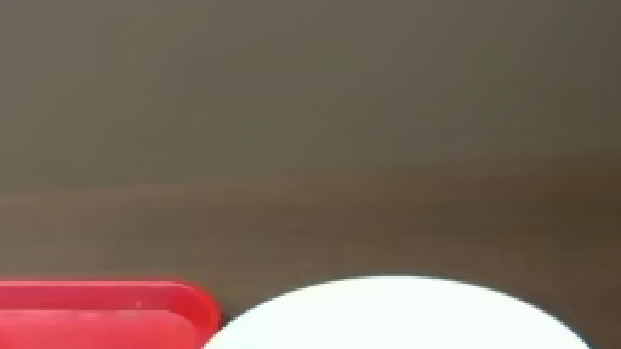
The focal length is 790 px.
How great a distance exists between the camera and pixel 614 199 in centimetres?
54.2

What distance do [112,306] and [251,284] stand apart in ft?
0.28

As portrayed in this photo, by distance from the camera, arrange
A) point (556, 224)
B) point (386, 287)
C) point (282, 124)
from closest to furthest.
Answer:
point (386, 287) < point (556, 224) < point (282, 124)

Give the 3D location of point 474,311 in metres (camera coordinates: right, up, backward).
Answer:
(0.083, -0.071, -0.408)

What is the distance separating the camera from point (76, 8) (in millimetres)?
597

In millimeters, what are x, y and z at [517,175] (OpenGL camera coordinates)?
(153, -1, -592)

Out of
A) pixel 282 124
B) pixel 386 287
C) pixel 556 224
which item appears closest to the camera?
pixel 386 287

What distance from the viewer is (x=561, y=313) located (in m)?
0.43

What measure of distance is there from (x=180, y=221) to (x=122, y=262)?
62 millimetres

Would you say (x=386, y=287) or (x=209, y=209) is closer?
(x=386, y=287)

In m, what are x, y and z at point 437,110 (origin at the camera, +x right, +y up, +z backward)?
(0.097, 0.049, -0.614)

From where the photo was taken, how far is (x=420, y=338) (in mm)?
402

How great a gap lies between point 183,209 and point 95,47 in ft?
0.48

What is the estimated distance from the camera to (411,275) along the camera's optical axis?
47.6 centimetres

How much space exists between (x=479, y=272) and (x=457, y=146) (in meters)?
0.17

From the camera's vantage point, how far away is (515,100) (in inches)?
23.94

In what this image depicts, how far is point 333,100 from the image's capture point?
0.62 metres

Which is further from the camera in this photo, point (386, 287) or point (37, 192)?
point (37, 192)

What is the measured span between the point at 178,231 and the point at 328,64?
17.1 cm

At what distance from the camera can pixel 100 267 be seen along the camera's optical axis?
52.1cm

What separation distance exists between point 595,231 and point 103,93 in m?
0.38

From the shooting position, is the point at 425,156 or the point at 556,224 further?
the point at 425,156

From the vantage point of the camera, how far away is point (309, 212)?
56.9 centimetres
